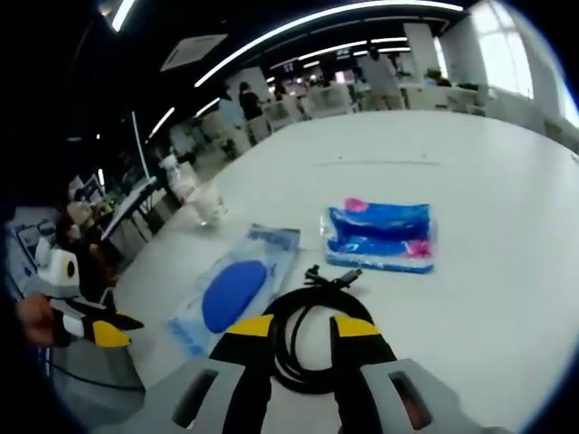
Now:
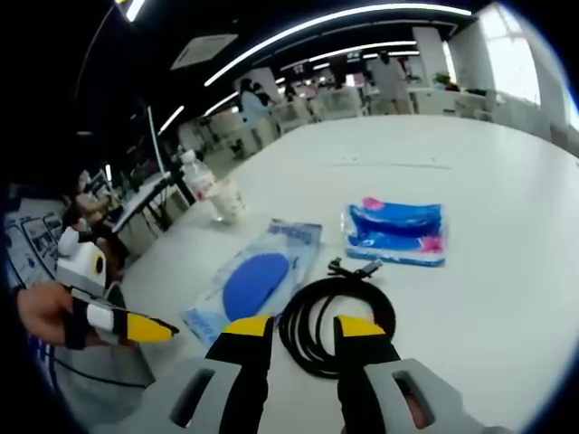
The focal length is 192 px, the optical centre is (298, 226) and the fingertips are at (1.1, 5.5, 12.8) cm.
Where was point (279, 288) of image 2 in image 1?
[256, 297]
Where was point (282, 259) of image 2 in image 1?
[260, 267]
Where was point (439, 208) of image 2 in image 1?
[427, 209]
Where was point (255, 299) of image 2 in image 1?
[233, 308]
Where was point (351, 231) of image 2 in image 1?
[331, 236]
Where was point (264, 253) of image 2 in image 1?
[243, 260]
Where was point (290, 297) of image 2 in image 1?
[266, 306]
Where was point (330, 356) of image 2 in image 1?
[306, 371]
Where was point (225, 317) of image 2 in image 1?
[205, 327]
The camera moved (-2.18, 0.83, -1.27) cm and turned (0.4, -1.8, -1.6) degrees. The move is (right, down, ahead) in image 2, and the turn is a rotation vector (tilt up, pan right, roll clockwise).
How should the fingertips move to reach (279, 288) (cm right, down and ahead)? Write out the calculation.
Match in image 1: (256, 297)
Lens distortion: too large to triangulate
Estimated depth: about 22.5 cm
Right of the camera: about -2.3 cm
Down from the camera: about 7.7 cm
From the fingertips = (right, down, depth) - fingertips = (-2.3, 7.7, 22.5) - (1.1, 5.5, 12.8) = (-3.4, 2.2, 9.7) cm
Would the fingertips close on that exact spot? no
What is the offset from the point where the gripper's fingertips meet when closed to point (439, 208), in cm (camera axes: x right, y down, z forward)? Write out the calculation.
Match in image 1: (427, 209)
Lens distortion: too large to triangulate
Estimated depth: about 18.9 cm
Right of the camera: about 17.3 cm
Down from the camera: about -2.2 cm
From the fingertips = (right, down, depth) - fingertips = (17.3, -2.2, 18.9) - (1.1, 5.5, 12.8) = (16.2, -7.7, 6.1) cm
Would the fingertips close on that exact spot? no
